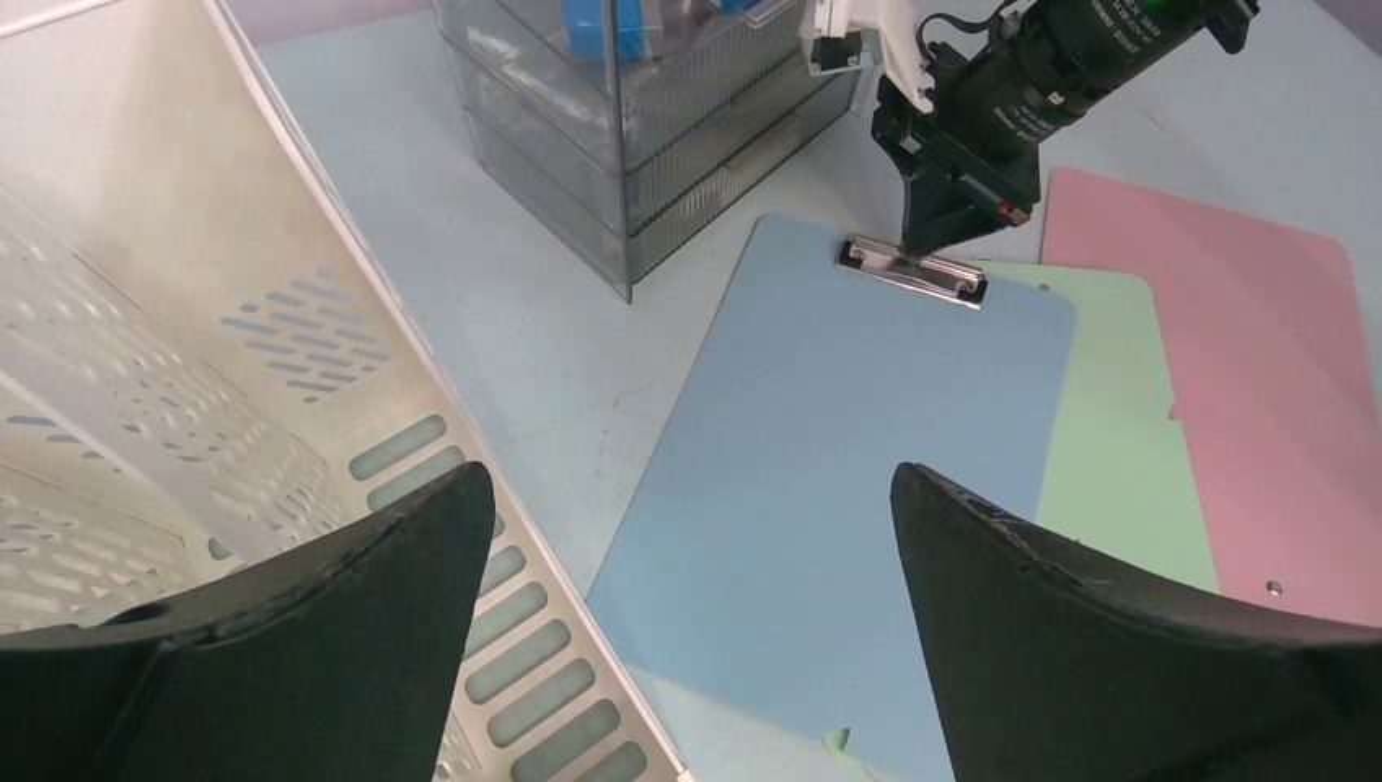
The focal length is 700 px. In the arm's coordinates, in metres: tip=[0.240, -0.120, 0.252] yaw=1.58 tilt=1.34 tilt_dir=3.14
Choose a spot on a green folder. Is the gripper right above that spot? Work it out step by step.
Green folder: pixel (1120, 500)
Where the gripper would land: (672, 634)
Gap right in the picture ≈ 0.262 m
Gap up in the picture ≈ 0.073 m
Picture right, in the arm's axes = (cos(yaw), sin(yaw)) = (cos(1.58), sin(1.58)) = (-0.009, 1.000)
Picture up, in the arm's axes = (-sin(yaw), cos(yaw)) = (-1.000, -0.009)
Move = gap right × picture right + gap up × picture up = 0.262 × (-0.009, 1.000) + 0.073 × (-1.000, -0.009) = (-0.075, 0.261) m
Goal = tip + move = (0.240, -0.120) + (-0.075, 0.261) = (0.165, 0.141) m
Length of the move = √((-0.075)² + 0.261²) = 0.272 m
Lined up (within 0.02 m)? 0.272 ≥ 0.02, so no
